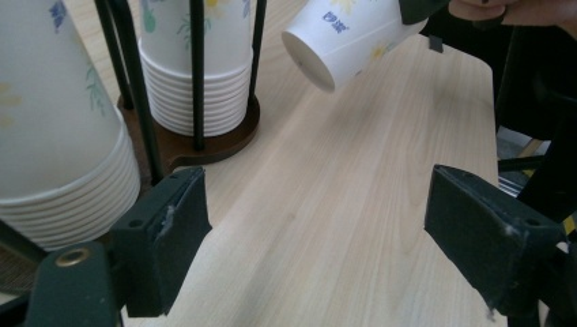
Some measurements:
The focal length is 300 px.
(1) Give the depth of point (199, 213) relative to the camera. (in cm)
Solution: about 9.1 centimeters
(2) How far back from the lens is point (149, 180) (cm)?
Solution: about 18.2 centimeters
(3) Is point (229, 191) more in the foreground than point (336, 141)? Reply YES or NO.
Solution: YES
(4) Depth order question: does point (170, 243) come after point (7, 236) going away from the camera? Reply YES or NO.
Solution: NO
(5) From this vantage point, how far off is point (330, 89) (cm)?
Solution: about 20.2 centimeters
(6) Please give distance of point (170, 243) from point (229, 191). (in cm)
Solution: about 13.2 centimeters
